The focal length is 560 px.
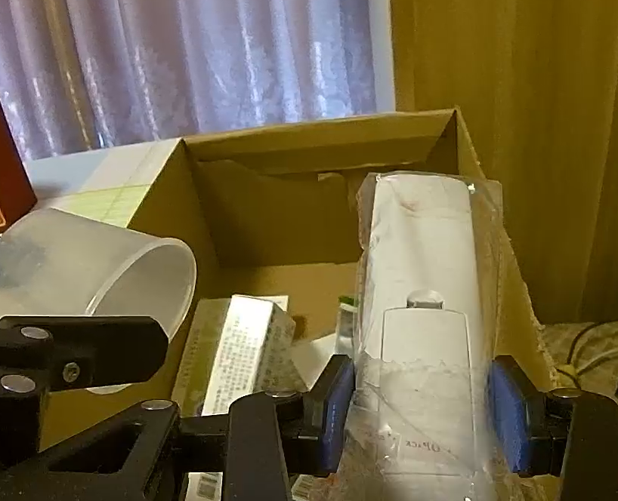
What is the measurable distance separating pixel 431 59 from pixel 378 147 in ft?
1.010

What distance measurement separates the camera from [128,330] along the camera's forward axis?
0.146 metres

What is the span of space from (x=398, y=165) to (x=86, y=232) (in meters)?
0.281

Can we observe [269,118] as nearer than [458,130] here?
No

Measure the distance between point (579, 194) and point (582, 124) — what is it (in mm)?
115

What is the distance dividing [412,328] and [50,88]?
1.653 meters

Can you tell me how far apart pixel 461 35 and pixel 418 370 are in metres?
0.588

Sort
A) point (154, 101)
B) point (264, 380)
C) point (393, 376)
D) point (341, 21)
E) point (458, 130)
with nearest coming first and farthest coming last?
1. point (393, 376)
2. point (264, 380)
3. point (458, 130)
4. point (341, 21)
5. point (154, 101)

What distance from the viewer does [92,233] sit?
6.65 inches

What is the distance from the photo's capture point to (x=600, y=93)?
0.657m

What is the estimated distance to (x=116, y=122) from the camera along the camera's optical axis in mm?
1608

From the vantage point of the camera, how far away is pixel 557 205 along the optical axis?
0.769 meters

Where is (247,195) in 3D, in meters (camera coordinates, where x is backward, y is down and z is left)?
(-0.438, -0.042, 0.048)

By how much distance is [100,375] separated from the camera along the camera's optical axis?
13.3 cm

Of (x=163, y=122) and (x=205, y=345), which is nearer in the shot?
(x=205, y=345)

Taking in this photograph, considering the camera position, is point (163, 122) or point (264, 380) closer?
point (264, 380)

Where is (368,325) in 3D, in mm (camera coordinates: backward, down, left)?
(-155, 21, -16)

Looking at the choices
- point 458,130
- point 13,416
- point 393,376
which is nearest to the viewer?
point 13,416

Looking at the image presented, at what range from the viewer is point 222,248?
1.551 feet

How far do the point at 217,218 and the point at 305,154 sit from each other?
0.311 feet

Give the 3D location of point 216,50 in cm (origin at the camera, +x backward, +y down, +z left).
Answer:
(-150.7, -55.3, 27.5)

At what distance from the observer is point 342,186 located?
0.425 metres

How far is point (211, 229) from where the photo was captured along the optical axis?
1.515ft
